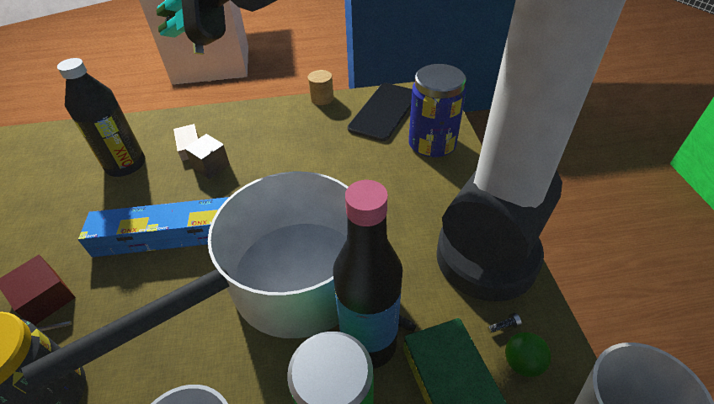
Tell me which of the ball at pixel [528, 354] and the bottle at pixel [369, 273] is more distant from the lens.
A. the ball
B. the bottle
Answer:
A
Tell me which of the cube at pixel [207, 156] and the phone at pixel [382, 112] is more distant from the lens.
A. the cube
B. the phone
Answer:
B
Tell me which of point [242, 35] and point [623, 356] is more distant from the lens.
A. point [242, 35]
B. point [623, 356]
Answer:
A
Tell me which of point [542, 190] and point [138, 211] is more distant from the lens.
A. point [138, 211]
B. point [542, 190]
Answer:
A
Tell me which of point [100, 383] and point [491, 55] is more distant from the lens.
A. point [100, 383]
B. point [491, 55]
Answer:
B
